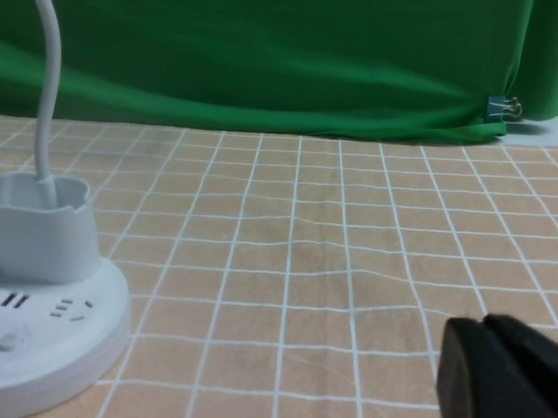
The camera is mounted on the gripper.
Prompt: Which is closer to where the photo was taken from, the point at (478, 299) or the point at (519, 159)?
Response: the point at (478, 299)

Prompt: Depth of the point at (352, 36) minus depth of the point at (316, 351) in cm?
Response: 22.8 centimetres

Prompt: The point at (195, 227): more than 80 centimetres from the lens or not? Yes or no?
Response: no

Prompt: Determine the distance from the point at (316, 351) to the point at (195, 227). Give it in cm.
Response: 17.2 centimetres

Prompt: Under 83 centimetres from the camera, the point at (224, 72)? Yes or no?
Response: yes

Prompt: Along the viewing direction, how far away is the point at (75, 119) in cm?
Response: 65.0 centimetres

